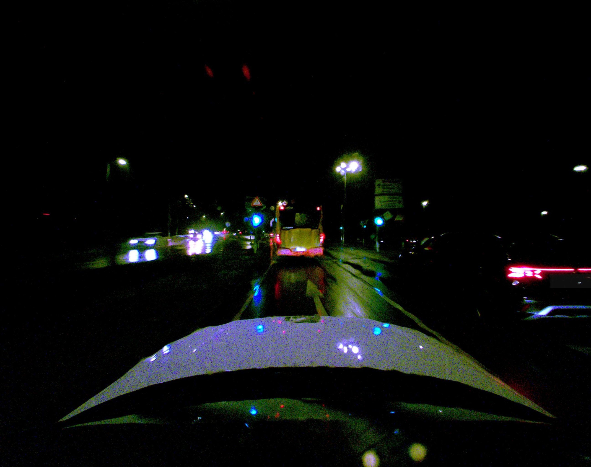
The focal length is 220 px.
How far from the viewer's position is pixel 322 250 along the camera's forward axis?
1135 centimetres

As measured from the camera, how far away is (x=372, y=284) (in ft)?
20.9

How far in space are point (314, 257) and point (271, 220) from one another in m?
47.1

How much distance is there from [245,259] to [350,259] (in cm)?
580

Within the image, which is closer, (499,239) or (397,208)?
(499,239)

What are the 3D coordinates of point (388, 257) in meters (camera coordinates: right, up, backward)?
(5.28, -1.47, -13.13)

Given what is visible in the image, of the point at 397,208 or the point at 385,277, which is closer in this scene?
the point at 385,277

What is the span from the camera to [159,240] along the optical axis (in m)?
21.5

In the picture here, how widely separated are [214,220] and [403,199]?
15.3 m

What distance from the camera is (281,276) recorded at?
36.1 ft

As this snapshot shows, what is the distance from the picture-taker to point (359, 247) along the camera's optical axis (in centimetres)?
2027

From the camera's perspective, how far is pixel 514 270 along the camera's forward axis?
10.7 feet

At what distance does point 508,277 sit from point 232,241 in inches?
230

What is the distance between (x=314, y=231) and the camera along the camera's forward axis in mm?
11237

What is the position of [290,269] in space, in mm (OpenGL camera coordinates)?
(-447, -1842, -11084)

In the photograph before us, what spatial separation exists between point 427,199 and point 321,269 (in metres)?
10.7

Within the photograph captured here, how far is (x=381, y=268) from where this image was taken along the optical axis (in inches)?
365

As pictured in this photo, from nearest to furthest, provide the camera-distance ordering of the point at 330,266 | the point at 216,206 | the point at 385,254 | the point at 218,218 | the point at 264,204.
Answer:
1. the point at 218,218
2. the point at 330,266
3. the point at 385,254
4. the point at 264,204
5. the point at 216,206

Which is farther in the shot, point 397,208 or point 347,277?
point 397,208

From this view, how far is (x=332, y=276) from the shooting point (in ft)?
25.5

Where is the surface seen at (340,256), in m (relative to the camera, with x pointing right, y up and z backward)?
(2.53, -1.51, -13.82)

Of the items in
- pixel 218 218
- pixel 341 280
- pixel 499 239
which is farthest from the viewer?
pixel 341 280

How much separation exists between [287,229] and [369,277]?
5.04 metres
